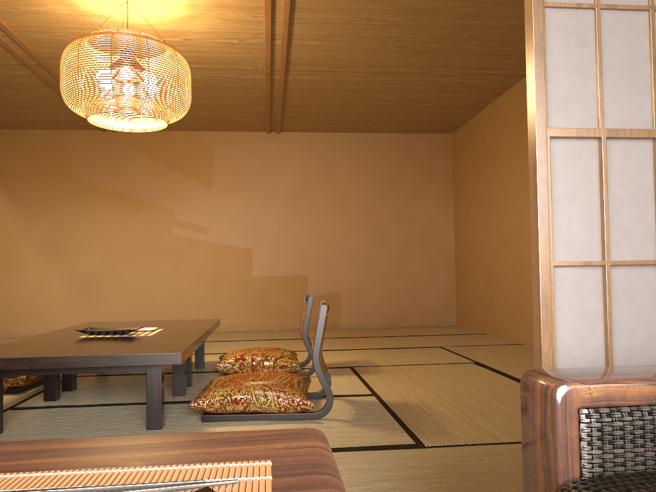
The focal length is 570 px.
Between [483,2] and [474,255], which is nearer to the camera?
[483,2]

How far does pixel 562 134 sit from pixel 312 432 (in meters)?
0.94

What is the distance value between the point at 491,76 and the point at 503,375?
2885 mm

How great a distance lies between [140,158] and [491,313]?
4.54 metres

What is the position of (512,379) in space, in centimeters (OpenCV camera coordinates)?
(118, 78, 362)

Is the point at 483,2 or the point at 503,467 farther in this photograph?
the point at 483,2

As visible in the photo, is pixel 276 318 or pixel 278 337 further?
pixel 276 318

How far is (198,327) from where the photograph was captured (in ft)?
12.2

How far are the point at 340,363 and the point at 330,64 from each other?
99.8 inches

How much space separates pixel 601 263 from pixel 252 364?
281cm

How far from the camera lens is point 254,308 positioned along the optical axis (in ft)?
23.2

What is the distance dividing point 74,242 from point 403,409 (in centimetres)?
535

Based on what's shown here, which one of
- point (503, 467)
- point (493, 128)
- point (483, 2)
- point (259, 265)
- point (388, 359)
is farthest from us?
point (259, 265)

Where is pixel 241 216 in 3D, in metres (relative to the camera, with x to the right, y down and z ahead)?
(-1.08, -0.51, 7.08)

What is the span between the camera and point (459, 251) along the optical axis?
719 centimetres

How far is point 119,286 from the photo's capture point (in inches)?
272

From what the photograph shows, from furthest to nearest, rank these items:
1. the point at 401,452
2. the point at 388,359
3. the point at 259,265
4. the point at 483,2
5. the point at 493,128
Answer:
the point at 259,265 → the point at 493,128 → the point at 388,359 → the point at 483,2 → the point at 401,452

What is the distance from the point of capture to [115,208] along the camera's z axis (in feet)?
22.7

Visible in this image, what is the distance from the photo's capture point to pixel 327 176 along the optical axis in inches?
284

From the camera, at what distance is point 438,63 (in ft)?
16.1

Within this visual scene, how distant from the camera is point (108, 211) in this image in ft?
22.7

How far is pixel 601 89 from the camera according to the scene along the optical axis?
51.0 inches

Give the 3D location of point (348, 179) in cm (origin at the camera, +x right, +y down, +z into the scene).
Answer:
(27, -99, 724)
